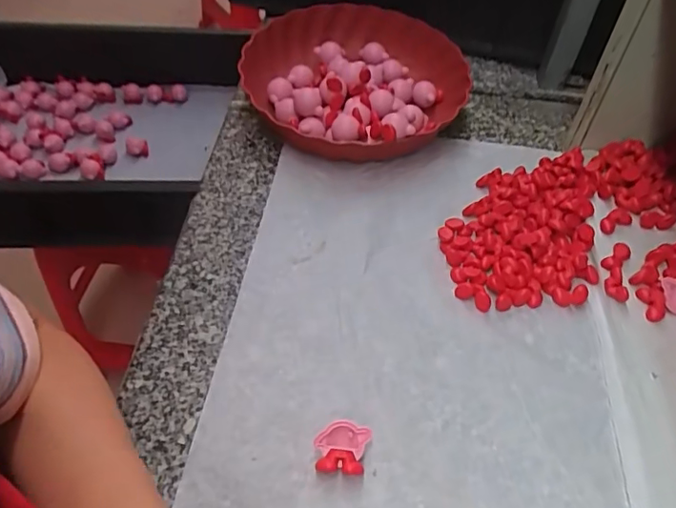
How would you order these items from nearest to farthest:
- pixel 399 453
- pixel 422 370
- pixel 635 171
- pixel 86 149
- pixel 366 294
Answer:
pixel 399 453
pixel 422 370
pixel 366 294
pixel 635 171
pixel 86 149

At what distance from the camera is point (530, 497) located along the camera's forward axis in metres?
0.350

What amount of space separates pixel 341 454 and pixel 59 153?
29.52 inches

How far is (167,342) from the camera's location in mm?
415

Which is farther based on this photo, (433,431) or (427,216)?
(427,216)

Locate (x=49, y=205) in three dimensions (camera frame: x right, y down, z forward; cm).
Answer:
(-37.5, -6.3, 71.2)

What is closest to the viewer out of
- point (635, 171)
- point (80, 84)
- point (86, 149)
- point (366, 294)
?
point (366, 294)

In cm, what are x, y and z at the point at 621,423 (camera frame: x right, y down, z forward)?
(20.7, 12.4, 37.7)

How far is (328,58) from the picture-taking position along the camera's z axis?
2.081 ft

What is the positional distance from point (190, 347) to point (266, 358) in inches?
2.36

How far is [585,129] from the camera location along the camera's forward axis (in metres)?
0.536

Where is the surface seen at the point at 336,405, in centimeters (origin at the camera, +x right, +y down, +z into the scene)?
(-0.1, 11.0, 38.5)

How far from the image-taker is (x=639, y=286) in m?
0.443

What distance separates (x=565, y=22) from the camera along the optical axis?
1.950 ft

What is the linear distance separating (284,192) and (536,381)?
11.19 inches

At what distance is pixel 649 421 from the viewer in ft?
1.227

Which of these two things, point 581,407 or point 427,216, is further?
point 427,216

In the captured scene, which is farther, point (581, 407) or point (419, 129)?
point (419, 129)

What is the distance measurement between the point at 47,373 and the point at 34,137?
70.9 cm

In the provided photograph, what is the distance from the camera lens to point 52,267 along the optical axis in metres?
0.828

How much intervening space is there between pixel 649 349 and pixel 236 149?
428 mm

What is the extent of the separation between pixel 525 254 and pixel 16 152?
0.812 meters

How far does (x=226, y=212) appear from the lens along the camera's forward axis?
0.506m
